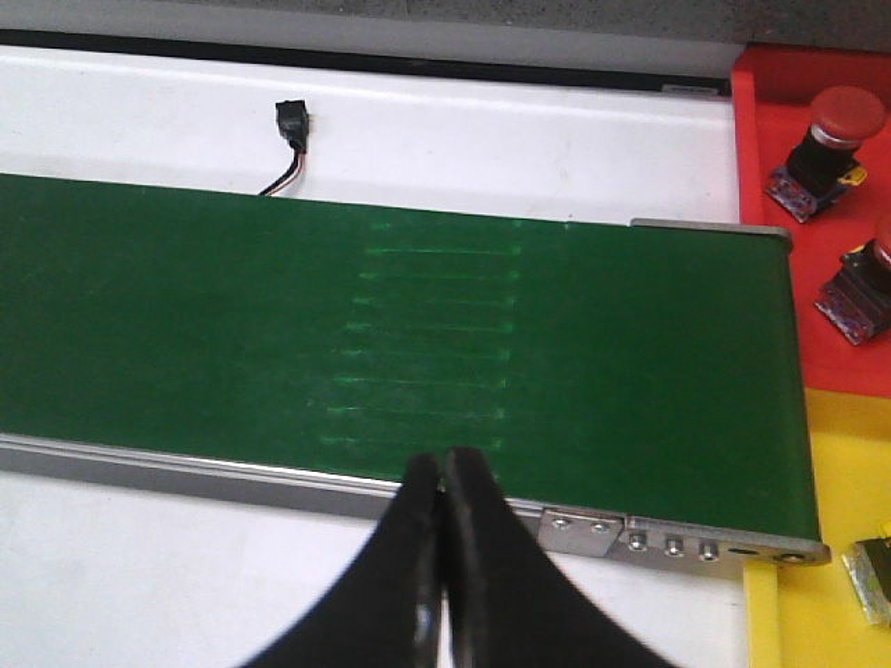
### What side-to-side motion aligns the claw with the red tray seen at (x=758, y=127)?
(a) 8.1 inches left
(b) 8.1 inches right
b

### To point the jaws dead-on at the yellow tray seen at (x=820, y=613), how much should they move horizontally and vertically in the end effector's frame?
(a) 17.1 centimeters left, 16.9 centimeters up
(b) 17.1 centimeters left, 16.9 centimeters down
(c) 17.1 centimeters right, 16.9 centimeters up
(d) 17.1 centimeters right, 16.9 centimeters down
d

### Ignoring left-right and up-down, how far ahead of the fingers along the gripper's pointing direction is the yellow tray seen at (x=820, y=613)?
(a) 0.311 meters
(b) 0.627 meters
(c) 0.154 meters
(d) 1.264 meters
c

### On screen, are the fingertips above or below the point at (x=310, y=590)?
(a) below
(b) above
b

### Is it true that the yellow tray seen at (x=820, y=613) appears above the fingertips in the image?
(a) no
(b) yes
a

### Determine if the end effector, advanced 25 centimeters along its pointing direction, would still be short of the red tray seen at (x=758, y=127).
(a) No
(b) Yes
b

